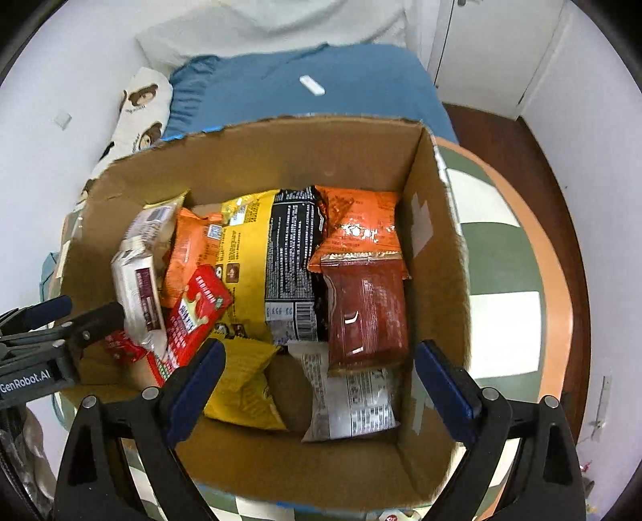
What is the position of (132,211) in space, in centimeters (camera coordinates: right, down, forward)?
(-24.0, -7.8, 24.4)

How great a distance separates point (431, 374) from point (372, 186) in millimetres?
188

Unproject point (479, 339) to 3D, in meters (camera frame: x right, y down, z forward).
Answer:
(0.141, 0.059, 0.181)

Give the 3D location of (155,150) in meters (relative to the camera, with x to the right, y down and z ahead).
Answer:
(-0.157, -0.117, 0.178)

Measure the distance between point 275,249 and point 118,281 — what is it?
6.32 inches

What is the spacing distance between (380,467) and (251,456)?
92 millimetres

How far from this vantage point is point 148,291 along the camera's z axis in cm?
18.6

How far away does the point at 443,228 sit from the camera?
0.138 meters

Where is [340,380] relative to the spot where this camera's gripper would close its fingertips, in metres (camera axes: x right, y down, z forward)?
(0.014, 0.041, 0.037)

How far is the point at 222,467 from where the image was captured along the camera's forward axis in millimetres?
114

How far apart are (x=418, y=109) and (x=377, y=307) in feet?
2.956

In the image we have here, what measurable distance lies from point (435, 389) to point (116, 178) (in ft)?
1.148

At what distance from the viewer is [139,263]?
0.176 metres

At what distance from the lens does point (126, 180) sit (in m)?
0.211

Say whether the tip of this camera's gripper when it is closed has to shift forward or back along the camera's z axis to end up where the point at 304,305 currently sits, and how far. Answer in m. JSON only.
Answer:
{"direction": "forward", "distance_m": 0.063}

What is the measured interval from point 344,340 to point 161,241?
0.679 feet

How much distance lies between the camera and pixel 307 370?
0.571 feet

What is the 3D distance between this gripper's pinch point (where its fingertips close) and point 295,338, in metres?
0.071

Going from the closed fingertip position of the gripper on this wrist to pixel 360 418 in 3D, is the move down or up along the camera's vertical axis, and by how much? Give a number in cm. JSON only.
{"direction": "down", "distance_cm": 7.2}

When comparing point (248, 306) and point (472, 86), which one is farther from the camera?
point (472, 86)

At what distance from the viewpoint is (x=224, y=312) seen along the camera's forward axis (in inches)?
7.80

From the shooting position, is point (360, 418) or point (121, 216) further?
point (121, 216)

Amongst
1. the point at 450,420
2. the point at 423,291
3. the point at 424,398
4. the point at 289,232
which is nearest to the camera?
the point at 450,420

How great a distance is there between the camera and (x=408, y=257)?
207 mm

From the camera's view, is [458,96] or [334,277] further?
[458,96]

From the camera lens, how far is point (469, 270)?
0.201 metres

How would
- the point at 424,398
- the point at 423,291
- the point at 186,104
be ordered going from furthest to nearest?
the point at 186,104
the point at 423,291
the point at 424,398
